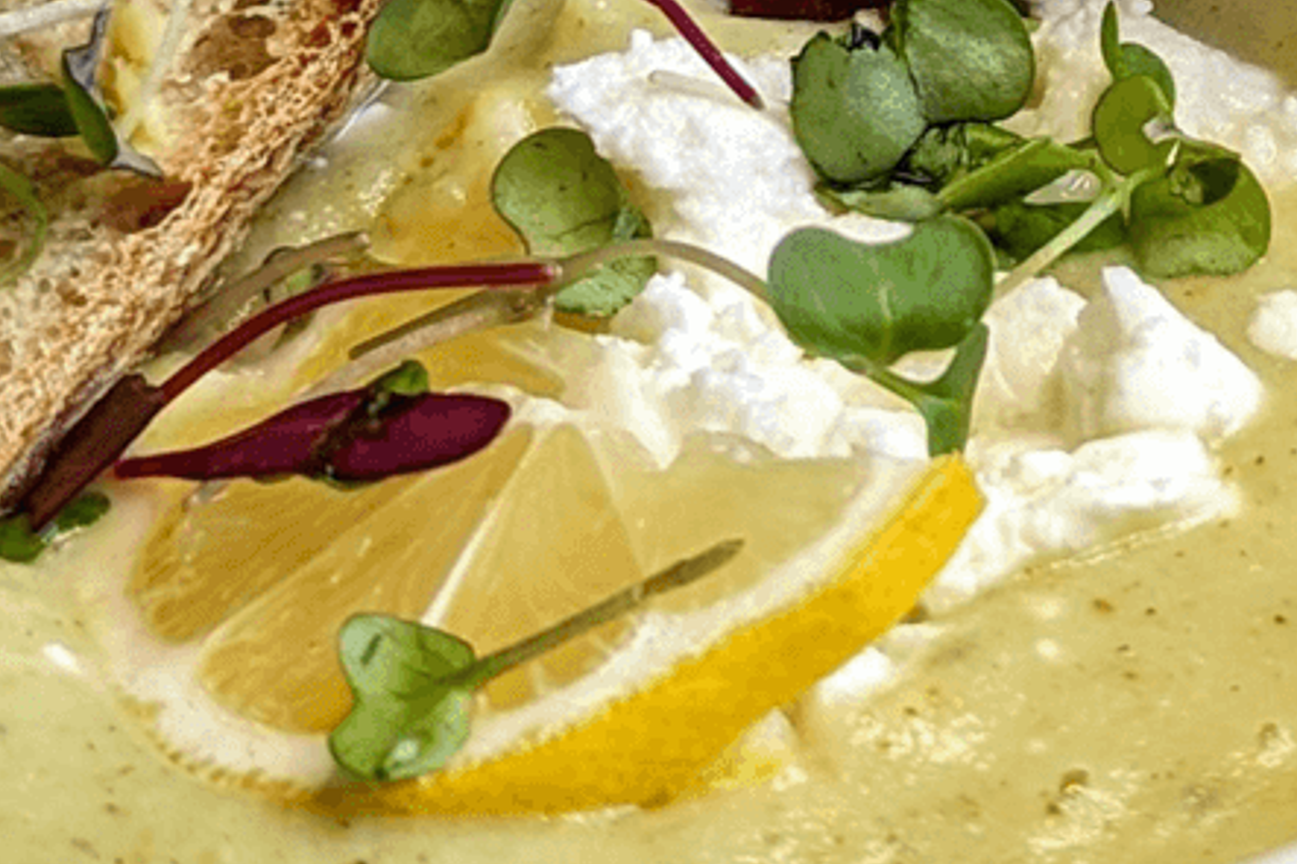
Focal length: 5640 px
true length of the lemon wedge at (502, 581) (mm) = 48
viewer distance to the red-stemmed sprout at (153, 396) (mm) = 338
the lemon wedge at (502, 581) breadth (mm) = 27
